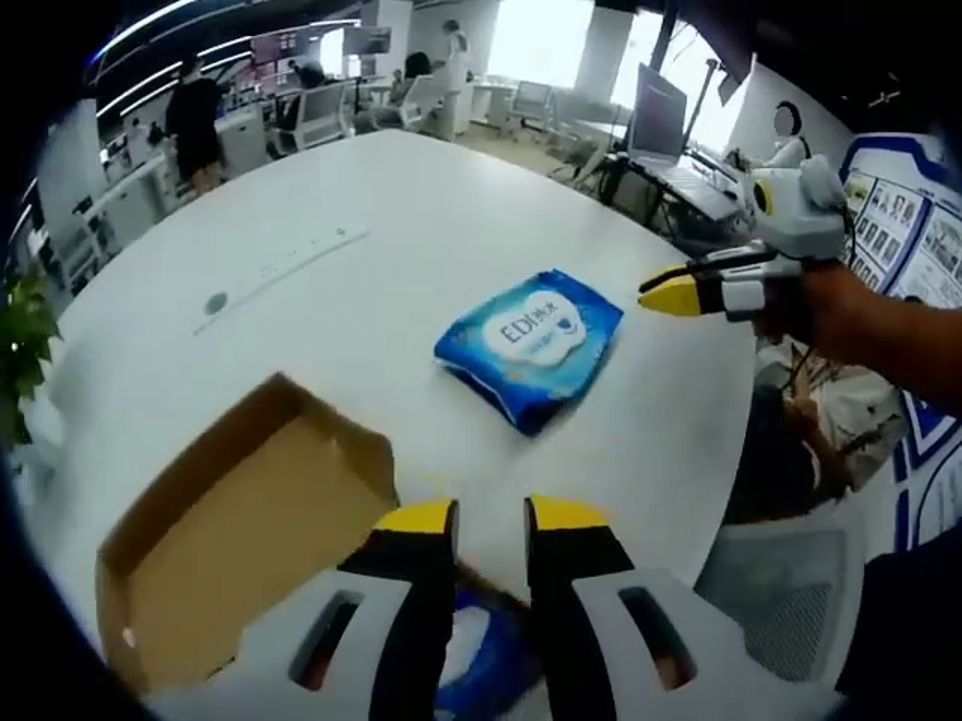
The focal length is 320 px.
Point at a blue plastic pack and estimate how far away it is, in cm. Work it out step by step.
Pixel: (529, 349)
Opposite edges: (489, 300), (588, 386)
Span in the image = √((588 - 489)² + (386 - 300)²) = 131 px
Real span ≈ 12.1 cm
Depth = focal length · real span / span in the image = 320 · 12.1 / 131 = 29.6 cm
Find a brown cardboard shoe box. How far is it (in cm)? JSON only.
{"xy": [286, 484], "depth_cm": 18.6}
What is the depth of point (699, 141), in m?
2.576
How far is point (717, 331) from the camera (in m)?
0.403
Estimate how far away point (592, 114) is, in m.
3.060
